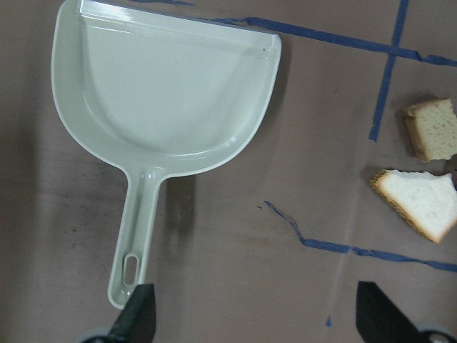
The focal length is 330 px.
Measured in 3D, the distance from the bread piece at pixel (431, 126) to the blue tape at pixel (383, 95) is 6 cm.
